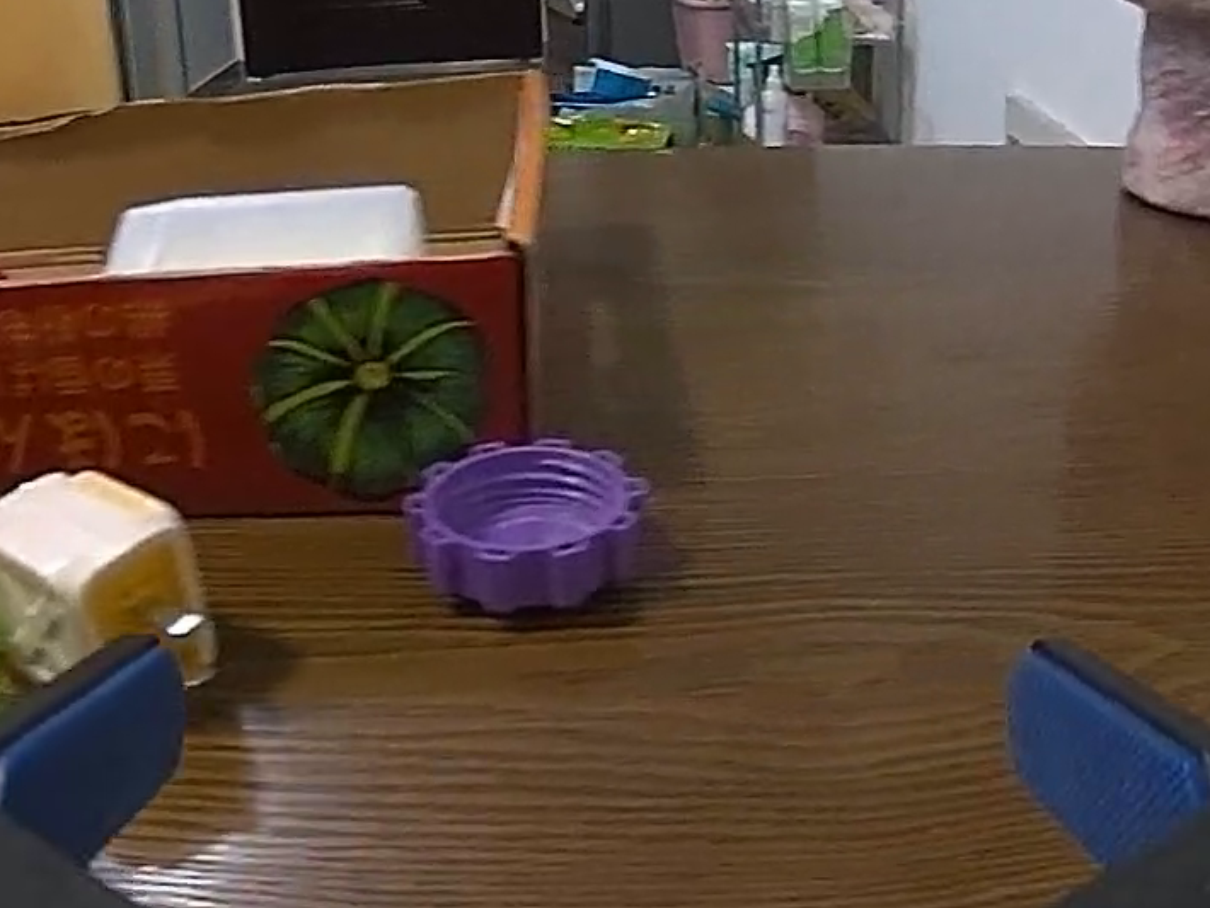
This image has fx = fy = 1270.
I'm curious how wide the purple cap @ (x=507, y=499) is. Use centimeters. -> 5.1 centimeters
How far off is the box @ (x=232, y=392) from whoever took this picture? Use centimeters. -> 30.7 centimeters
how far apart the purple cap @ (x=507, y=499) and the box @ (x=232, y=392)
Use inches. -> 2.9 inches
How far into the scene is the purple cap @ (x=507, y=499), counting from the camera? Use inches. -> 12.1 inches
